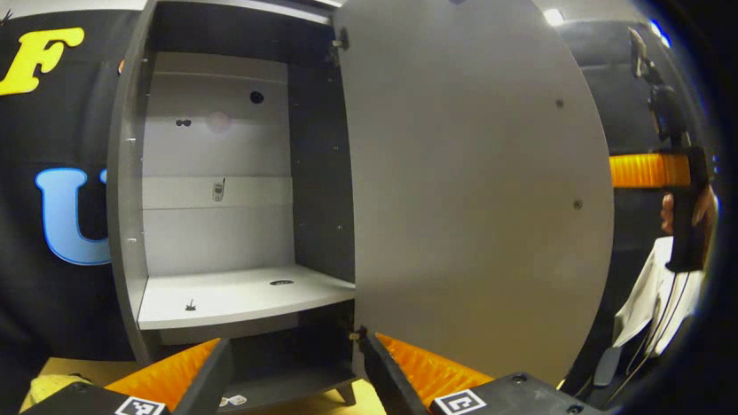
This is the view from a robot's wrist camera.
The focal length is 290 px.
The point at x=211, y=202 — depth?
Its depth is about 531 millimetres.
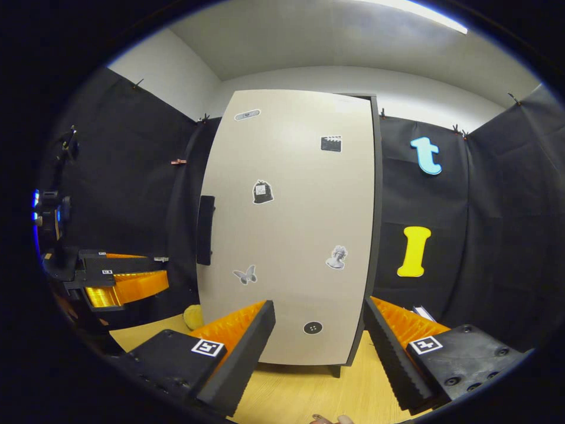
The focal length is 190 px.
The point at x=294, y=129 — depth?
Its depth is about 387 millimetres.
